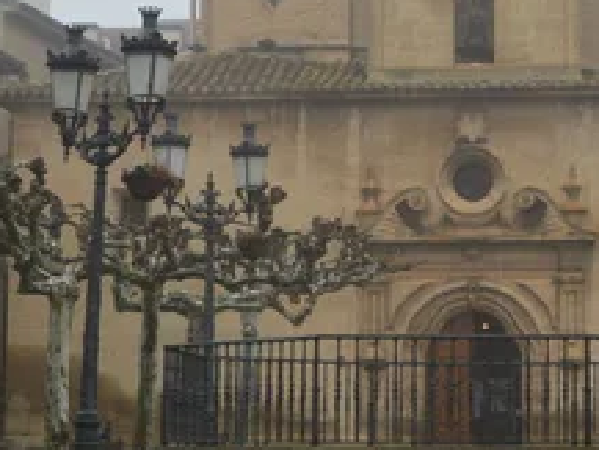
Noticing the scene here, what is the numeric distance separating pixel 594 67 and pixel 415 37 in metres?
4.40

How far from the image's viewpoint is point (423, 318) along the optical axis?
3807cm

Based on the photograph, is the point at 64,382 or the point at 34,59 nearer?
the point at 64,382

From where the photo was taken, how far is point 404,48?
130 ft

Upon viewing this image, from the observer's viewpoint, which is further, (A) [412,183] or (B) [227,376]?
(A) [412,183]

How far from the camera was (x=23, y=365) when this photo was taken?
133ft

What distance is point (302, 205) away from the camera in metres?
39.3

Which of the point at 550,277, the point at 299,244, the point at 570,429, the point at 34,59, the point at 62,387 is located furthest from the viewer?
the point at 34,59

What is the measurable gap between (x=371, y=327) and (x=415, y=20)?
692 centimetres

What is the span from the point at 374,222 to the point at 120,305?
12.6 meters

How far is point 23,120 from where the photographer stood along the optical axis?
41940 millimetres

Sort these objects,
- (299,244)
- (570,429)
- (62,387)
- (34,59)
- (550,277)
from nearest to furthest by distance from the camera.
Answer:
(570,429) < (62,387) < (299,244) < (550,277) < (34,59)

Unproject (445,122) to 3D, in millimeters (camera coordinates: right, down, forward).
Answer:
(3158, -2211, 38811)

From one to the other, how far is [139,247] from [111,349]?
14747 mm

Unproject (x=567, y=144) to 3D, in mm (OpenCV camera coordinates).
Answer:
(5721, -1713, 38183)

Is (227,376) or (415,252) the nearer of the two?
(227,376)

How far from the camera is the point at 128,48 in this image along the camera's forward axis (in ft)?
59.4

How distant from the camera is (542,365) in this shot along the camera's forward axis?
16281 mm

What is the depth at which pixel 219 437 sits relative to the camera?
17.1 m

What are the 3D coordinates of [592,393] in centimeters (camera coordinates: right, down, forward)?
(265, 154, 1622)

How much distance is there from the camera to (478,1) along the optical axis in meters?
40.1

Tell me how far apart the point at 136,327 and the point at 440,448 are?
83.2 ft

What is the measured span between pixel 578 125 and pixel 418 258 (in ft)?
14.6
